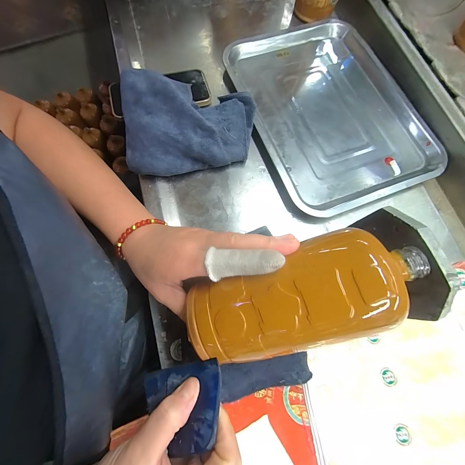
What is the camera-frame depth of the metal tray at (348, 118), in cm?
36.0
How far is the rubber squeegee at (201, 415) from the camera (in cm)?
17.5
